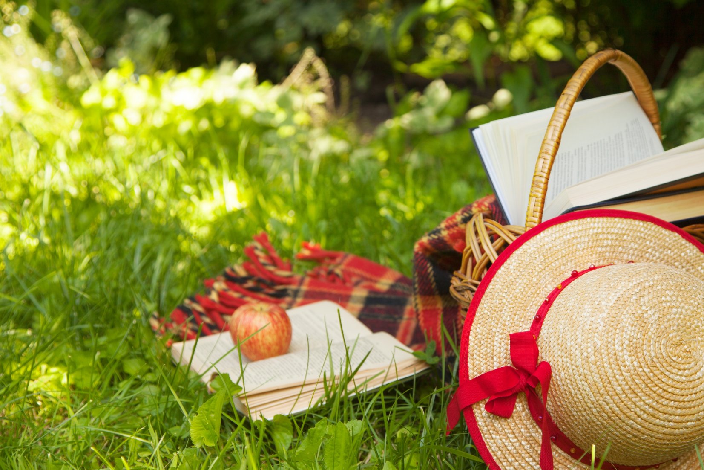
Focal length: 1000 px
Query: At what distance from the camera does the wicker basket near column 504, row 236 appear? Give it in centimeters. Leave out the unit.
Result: 114.0
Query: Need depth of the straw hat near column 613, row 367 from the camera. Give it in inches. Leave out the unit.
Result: 39.8
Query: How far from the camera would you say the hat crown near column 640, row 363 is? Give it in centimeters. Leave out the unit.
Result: 100.8
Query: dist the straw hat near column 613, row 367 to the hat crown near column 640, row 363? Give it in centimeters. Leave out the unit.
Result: 2.7
